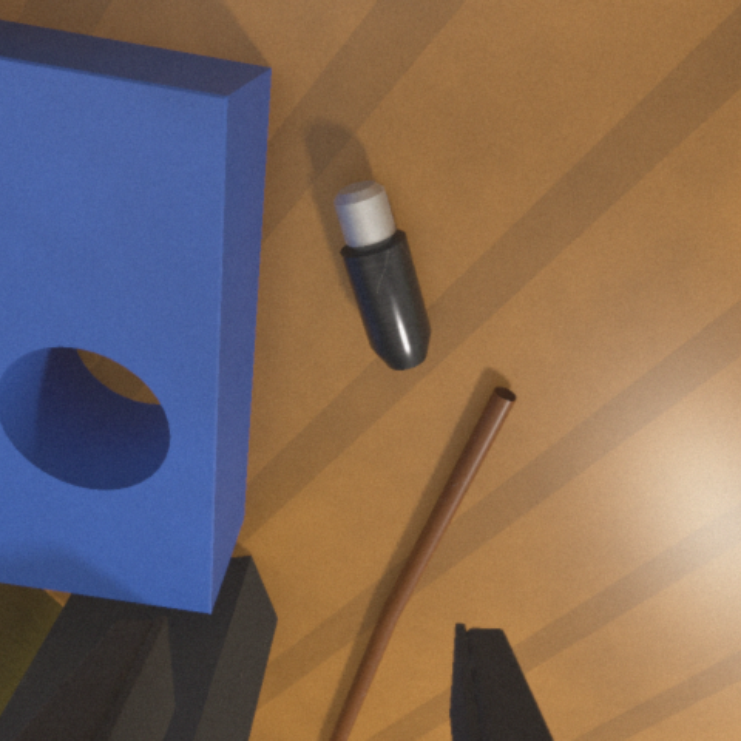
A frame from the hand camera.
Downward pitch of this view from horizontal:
59°
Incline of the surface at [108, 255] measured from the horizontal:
0°
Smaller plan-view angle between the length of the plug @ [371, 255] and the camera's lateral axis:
74°
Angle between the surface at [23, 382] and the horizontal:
90°
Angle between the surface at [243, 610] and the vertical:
1°
